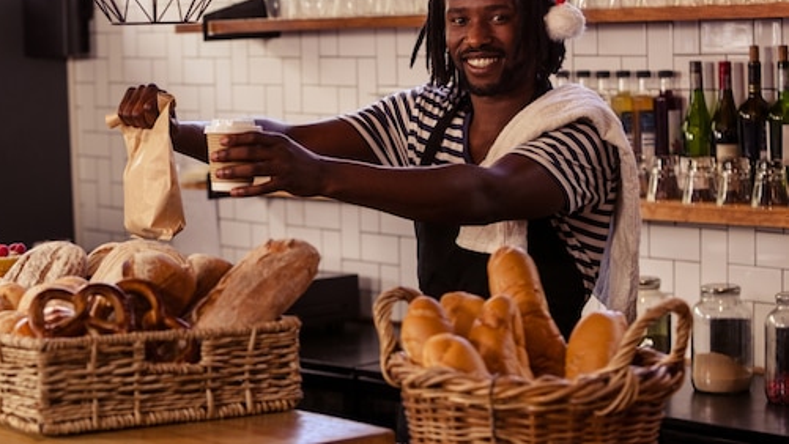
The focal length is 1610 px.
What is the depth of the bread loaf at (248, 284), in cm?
255.1
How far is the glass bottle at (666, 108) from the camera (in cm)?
446.1
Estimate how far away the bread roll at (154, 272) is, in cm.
256.2
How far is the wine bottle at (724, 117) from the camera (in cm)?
433.2
